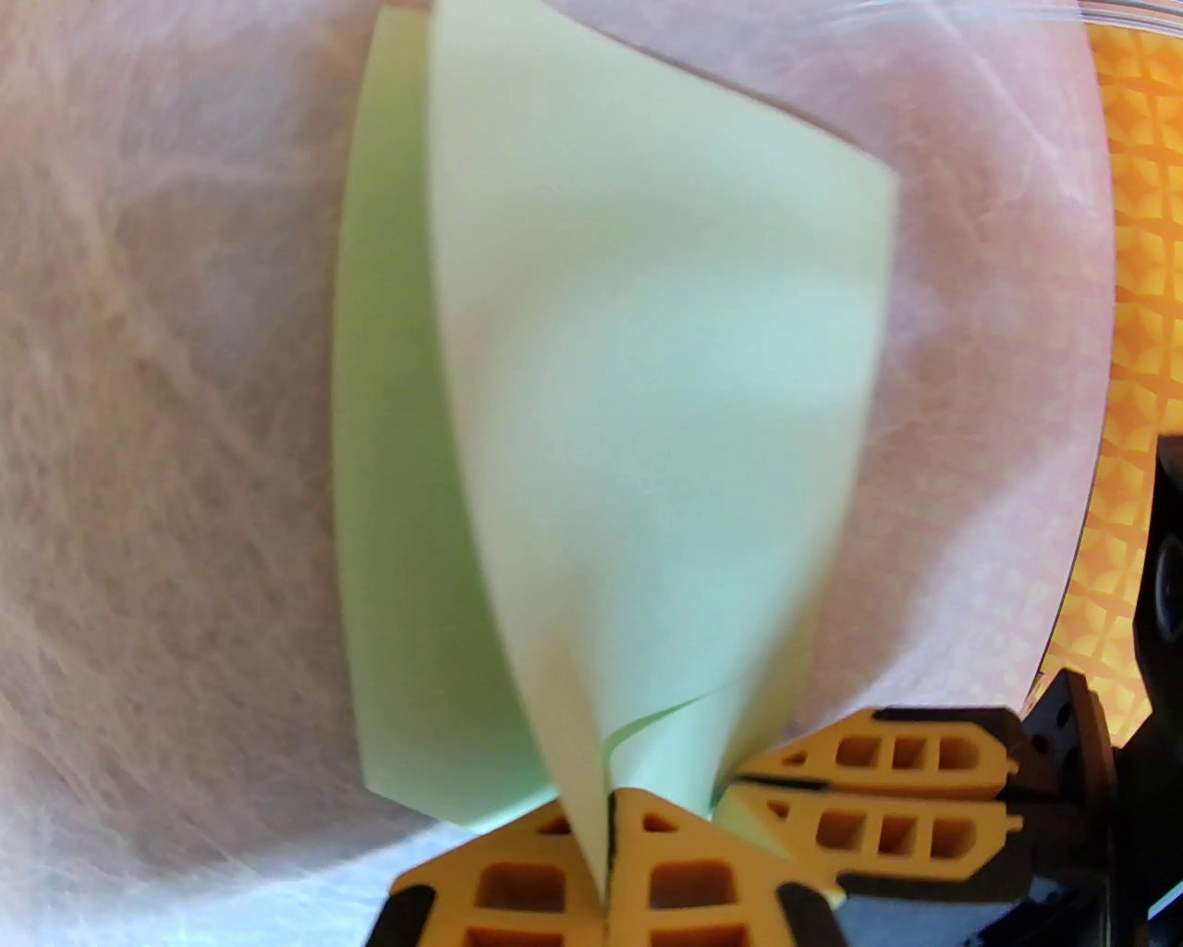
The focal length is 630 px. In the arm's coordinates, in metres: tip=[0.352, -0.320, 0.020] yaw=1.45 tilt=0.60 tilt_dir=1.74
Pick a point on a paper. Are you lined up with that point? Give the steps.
Paper: at (663, 261)
Going straight down, the gripper lands at: (534, 764)
Error right in the image ~ 0.022 m
Error up in the image ~ 0.078 m
Image right, in the arm's axes = (cos(yaw), sin(yaw)) = (cos(1.45), sin(1.45)) = (0.121, 0.993)
Image up, in the arm's axes = (-sin(yaw), cos(yaw)) = (-0.993, 0.121)
Move = error right * image right + error up * image up = 0.022 * (0.121, 0.993) + 0.078 * (-0.993, 0.121) = (-0.075, 0.031) m
New position = tip + move = (0.352, -0.320) + (-0.075, 0.031) = (0.277, -0.289) m
Distance to move = sqrt((-0.075)**2 + 0.031**2) = 0.081 m
Lined up (within 0.02 m)? 0.081 >= 0.02, so no
